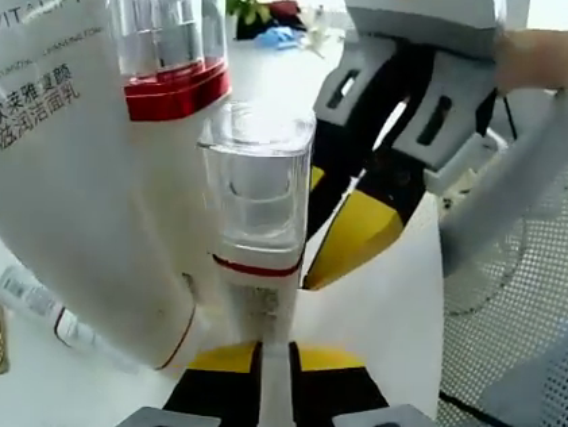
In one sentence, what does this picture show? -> It shows black and yellow robotic gripper fingers around white cosmetic-style containers with clear caps and red bands on a white surface.
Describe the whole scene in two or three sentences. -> White cosmetic-style tubes and bottles with clear caps and red bands are gathered on a white surface, and one has Chinese text printed on it. Black and yellow gripper fingers reach in from the bottom edge, and another gripper with similar fingers is at the upper right. A green plant and some blue and white items are blurry in the background, with a grey mesh surface on the right.
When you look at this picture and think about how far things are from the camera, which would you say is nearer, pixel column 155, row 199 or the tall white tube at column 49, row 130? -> the tall white tube at column 49, row 130
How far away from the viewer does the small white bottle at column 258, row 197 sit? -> 6.7 cm
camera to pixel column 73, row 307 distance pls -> 6.2 cm
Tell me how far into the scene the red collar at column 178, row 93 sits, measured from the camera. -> 7.3 cm
